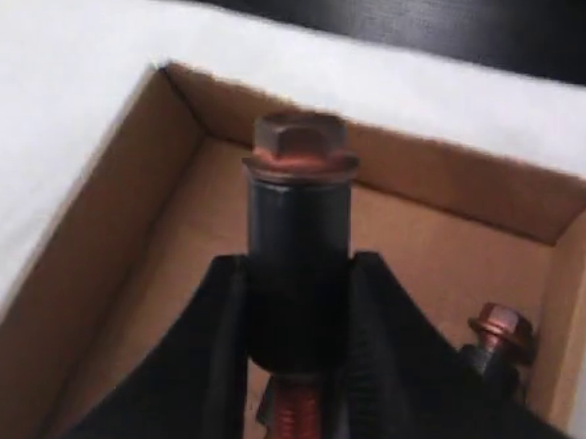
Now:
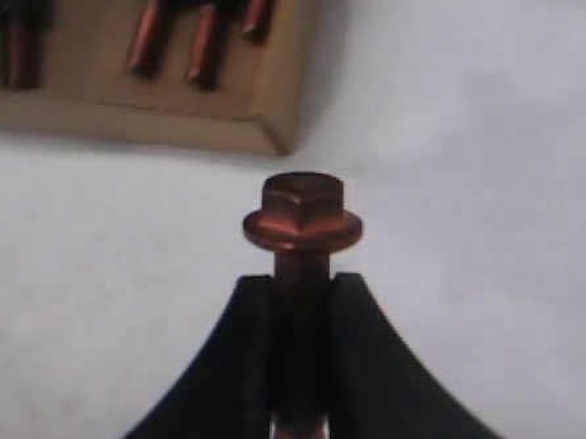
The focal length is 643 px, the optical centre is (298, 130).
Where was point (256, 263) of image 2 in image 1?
out of view
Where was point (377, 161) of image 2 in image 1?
out of view
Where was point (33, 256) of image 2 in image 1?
out of view
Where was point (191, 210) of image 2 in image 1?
out of view
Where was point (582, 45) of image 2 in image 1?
out of view
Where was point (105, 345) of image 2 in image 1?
out of view
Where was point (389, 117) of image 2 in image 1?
out of view
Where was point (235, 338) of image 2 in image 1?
on the gripper
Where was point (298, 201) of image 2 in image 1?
moved
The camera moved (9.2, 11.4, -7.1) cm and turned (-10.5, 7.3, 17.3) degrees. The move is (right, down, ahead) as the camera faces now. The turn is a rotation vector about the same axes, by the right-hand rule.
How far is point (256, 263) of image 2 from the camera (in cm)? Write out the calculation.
In image 1: out of view, so can't triangulate
Depth ≈ 25.5 cm
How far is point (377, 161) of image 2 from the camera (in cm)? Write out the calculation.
In image 1: out of view, so can't triangulate
Depth ≈ 25.9 cm
